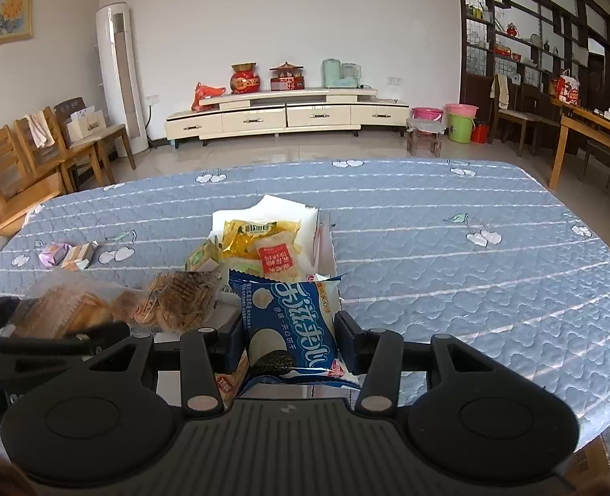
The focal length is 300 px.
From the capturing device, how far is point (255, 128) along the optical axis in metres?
2.32

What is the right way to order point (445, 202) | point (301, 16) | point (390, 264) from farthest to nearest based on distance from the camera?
point (301, 16) > point (445, 202) > point (390, 264)

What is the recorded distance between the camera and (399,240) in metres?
0.36

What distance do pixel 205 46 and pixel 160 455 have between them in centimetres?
273.6

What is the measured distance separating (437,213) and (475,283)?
0.15m

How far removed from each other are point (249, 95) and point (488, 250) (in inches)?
91.00

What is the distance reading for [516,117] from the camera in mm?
1984

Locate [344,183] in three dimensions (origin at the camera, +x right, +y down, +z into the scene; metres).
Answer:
(0.066, -0.110, 0.501)

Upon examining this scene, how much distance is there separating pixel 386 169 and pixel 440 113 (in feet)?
7.29

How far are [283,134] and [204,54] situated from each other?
1.02 metres

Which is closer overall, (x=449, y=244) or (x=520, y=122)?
(x=449, y=244)

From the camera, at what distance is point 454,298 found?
27.6 centimetres

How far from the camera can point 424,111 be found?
2.24 meters

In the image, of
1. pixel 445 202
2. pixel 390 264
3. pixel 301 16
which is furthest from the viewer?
pixel 301 16

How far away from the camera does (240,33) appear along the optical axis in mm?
1972

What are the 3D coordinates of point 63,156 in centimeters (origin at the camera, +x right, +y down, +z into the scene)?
(-150.6, -58.3, 135.5)

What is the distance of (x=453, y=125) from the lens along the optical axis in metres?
2.25

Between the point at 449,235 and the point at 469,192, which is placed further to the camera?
the point at 469,192

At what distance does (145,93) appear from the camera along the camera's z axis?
2.17m

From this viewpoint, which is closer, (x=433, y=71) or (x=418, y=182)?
(x=418, y=182)

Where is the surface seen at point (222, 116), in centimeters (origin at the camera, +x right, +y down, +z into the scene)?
(-67.3, -108.3, 223.2)

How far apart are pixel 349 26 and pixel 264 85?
0.90 metres

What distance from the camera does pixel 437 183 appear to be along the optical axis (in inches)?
19.57
